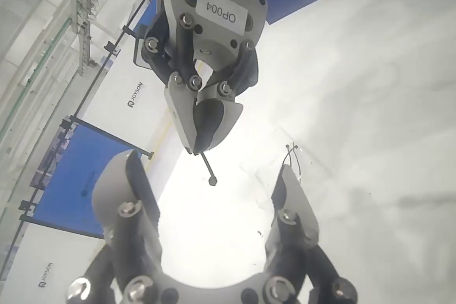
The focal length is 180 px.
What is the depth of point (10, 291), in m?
2.380
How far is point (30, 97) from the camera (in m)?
2.866
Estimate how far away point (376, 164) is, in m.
0.199
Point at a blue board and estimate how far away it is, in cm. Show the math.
Location: (65, 202)
Opposite edges: (66, 228), (99, 132)
Size in pixels = √((99 − 66)² + (228 − 132)²) = 102 px
Actual size ≈ 132.4 cm
Distance from the camera = focal length × actual size / size in pixels = 180 × 132.4 / 102 = 233.6 cm
